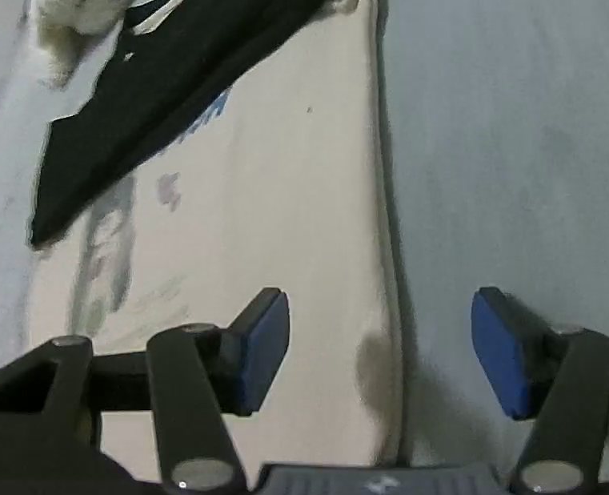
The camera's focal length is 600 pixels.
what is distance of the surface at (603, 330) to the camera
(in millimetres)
132 mm.
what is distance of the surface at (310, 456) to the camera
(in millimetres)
191 mm.
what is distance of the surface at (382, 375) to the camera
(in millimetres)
179 mm.
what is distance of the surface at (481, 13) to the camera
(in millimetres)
197 mm.
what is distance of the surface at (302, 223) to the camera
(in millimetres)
233 mm.
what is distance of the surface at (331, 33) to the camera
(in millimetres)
262 mm.
